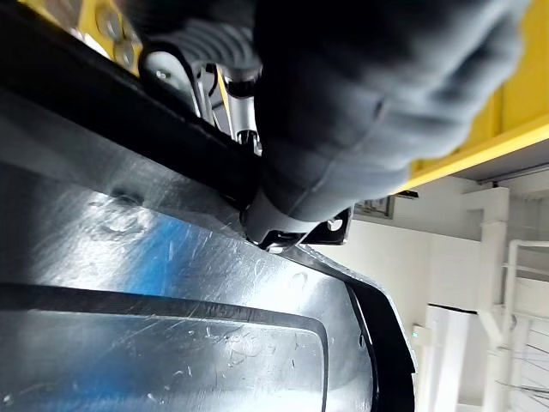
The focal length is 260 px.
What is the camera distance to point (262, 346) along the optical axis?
0.508 ft

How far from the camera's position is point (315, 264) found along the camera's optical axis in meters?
0.155

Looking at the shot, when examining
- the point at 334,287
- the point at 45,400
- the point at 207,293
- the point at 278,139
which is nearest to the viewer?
the point at 278,139

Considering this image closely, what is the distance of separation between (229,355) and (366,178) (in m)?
0.137

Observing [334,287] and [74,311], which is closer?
[74,311]

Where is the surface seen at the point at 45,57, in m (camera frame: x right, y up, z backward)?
(-0.061, 0.039, -0.065)

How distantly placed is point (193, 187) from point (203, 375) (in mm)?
113

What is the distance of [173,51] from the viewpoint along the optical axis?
8.3 centimetres

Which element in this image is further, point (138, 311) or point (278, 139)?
point (138, 311)

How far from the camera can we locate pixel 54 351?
3.80 inches

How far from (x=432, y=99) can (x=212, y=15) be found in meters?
0.058

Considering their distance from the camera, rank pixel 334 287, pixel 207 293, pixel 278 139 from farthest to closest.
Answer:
pixel 334 287 > pixel 207 293 > pixel 278 139

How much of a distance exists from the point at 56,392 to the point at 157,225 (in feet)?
0.228

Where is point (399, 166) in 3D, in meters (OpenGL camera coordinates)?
(0.027, 0.010, -0.060)

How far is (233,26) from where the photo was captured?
7.0 cm

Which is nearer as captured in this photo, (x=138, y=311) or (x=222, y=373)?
(x=138, y=311)

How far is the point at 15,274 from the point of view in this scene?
0.083 meters

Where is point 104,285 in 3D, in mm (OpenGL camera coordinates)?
(-70, -29, -101)

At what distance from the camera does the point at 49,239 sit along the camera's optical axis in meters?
0.087

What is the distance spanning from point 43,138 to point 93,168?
0.015m

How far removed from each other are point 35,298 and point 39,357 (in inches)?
0.91

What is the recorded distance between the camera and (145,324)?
117mm

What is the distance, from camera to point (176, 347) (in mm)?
134
